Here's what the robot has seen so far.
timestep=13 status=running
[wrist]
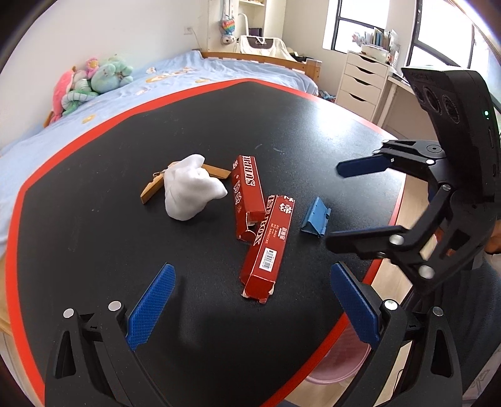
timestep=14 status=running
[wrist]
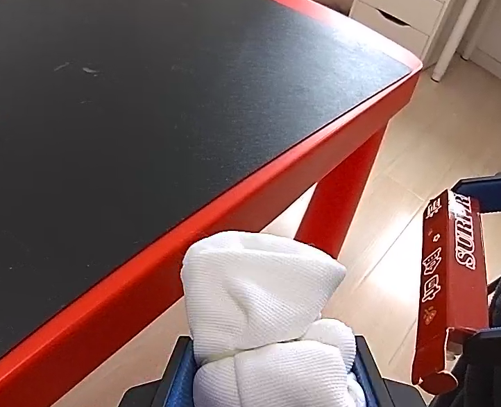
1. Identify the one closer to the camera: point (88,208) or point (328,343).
point (328,343)
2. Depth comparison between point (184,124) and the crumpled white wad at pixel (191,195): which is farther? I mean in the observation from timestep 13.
point (184,124)
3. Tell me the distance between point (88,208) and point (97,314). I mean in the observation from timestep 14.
around 5.9 cm
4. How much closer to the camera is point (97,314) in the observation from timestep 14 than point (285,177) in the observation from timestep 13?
3.1 cm
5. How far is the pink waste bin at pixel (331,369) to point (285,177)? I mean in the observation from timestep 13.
around 18.2 cm
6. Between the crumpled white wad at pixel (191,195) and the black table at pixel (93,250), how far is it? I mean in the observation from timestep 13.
around 11.2 cm
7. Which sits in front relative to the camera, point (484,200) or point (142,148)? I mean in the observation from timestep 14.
point (484,200)
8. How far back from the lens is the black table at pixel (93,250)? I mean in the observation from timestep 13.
around 12.9 cm
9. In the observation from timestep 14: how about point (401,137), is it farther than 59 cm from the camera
yes
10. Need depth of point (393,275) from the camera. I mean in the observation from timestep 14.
around 81.2 cm
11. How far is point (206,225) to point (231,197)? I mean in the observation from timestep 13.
around 3.7 cm
